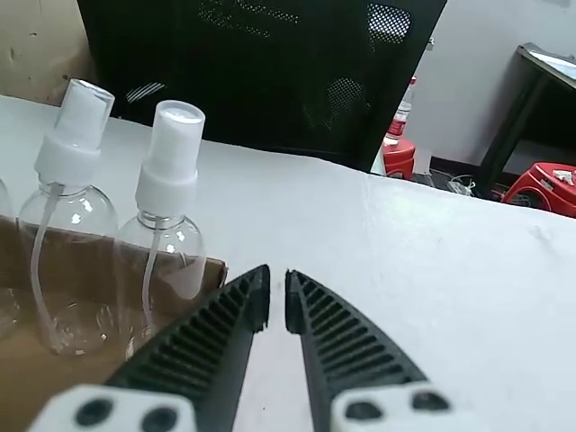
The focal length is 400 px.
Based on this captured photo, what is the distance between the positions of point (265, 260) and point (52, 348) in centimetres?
16.0

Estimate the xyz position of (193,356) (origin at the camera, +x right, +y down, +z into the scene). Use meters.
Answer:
(-0.024, 0.033, 0.096)

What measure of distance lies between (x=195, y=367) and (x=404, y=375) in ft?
0.153

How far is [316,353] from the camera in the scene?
3.83 inches

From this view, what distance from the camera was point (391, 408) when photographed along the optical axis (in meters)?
0.075

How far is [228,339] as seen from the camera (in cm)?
10.3

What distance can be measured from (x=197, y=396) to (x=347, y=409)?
0.032 meters

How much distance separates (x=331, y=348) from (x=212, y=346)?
2.9 centimetres

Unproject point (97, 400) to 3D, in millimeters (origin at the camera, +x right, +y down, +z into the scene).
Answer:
(-37, 34, 76)

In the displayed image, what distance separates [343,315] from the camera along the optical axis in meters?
0.111

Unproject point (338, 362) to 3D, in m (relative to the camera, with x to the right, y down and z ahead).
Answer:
(0.010, 0.034, 0.094)

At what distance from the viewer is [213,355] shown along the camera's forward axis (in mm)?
97

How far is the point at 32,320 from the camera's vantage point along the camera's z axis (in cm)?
26.5

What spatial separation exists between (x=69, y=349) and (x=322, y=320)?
0.209m

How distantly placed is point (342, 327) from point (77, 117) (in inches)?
5.58

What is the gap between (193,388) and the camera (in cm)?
8.7

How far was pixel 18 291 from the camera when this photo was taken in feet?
0.876

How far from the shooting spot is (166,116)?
151 millimetres
